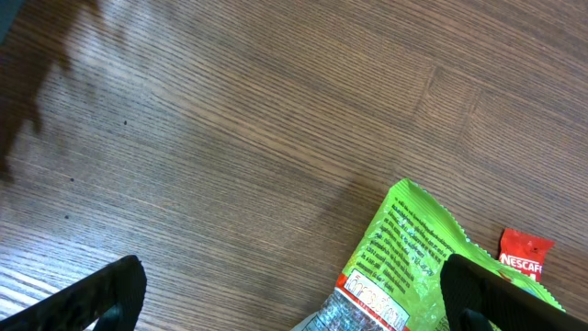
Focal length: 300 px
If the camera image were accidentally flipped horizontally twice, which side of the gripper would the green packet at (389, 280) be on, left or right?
right
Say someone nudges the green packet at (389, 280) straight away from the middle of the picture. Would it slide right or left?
right
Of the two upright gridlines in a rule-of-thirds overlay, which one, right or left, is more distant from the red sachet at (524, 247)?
left
